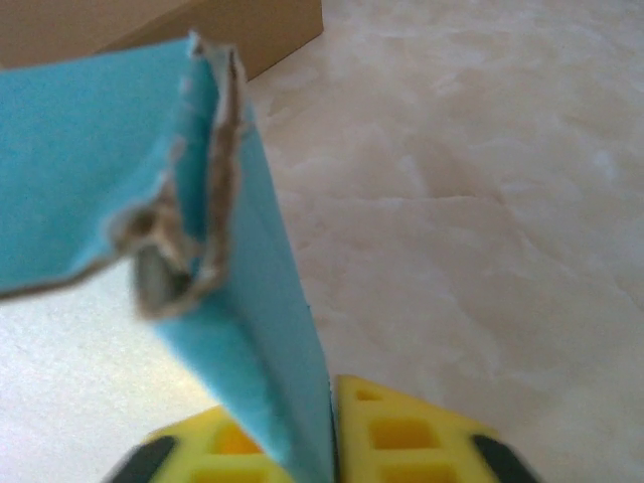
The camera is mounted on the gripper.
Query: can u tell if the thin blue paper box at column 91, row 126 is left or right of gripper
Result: Left.
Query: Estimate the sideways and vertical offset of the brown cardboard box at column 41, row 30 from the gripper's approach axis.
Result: Left: 12.5 centimetres; up: 8.3 centimetres.
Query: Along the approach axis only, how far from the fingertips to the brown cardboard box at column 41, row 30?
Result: 13.0 centimetres.
